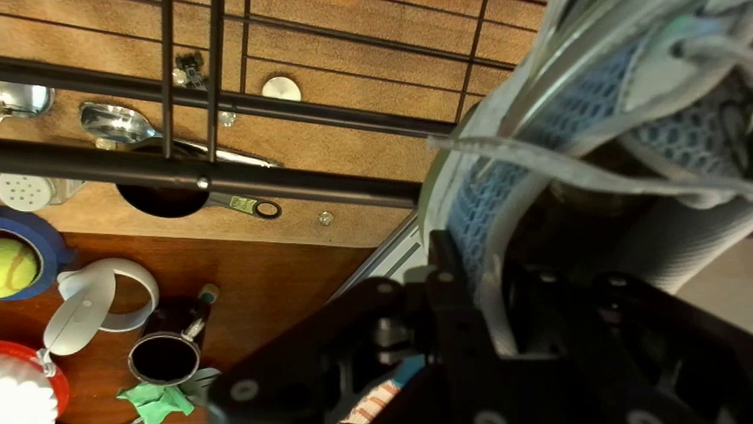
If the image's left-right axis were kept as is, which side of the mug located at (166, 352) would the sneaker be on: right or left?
right

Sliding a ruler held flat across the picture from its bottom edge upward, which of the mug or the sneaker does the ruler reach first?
the mug

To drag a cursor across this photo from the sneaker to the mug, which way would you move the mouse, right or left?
left

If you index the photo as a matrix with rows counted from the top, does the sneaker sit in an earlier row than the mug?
yes

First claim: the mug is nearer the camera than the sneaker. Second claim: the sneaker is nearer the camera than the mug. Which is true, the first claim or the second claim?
the second claim

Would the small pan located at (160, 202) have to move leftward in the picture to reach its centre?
no

